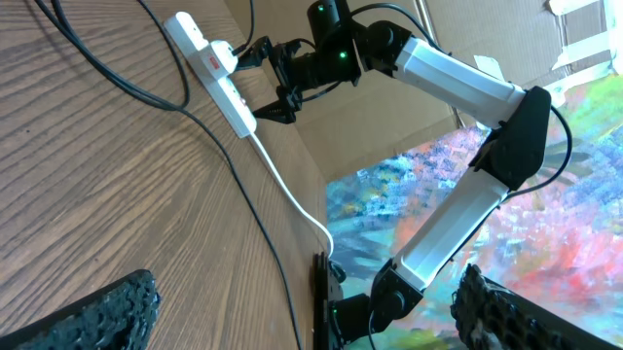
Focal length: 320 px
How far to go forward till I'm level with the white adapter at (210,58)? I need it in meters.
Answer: The white adapter at (210,58): 0.408 meters.
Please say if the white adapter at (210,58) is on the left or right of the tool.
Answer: Easy: left.
